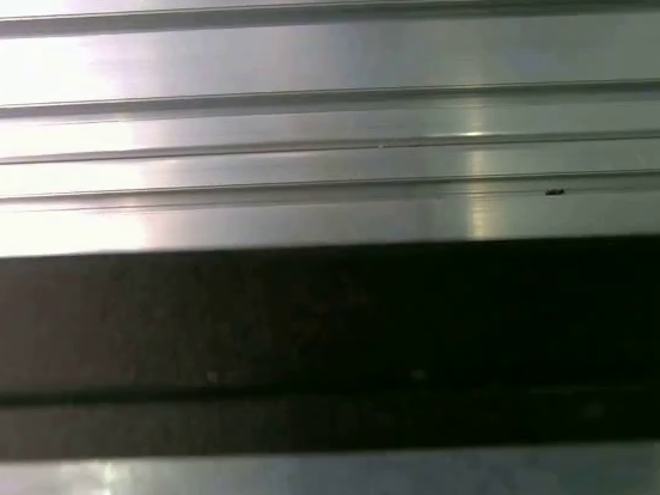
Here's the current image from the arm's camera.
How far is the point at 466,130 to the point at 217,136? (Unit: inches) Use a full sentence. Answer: The point at 217,136 lies at a distance from the point at 466,130 of about 4.4 inches.
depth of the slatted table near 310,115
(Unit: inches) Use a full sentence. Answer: From where the picture was taken, the slatted table near 310,115 is about 8.3 inches away.
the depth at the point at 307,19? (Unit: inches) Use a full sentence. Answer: Judging by eye, the point at 307,19 is 8.2 inches from the camera.
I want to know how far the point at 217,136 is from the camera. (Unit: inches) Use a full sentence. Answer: The point at 217,136 lies at roughly 8.3 inches from the camera.
